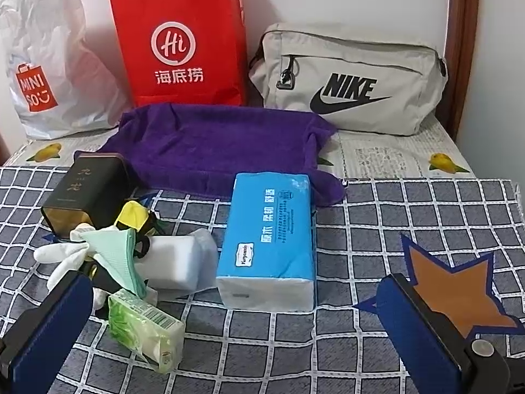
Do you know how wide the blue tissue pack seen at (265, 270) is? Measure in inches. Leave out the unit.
3.4
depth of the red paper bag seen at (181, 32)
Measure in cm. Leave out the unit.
55.3
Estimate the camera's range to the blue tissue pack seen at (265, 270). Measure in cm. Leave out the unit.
28.5
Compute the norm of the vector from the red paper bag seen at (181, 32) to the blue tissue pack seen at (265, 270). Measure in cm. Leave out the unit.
45.0
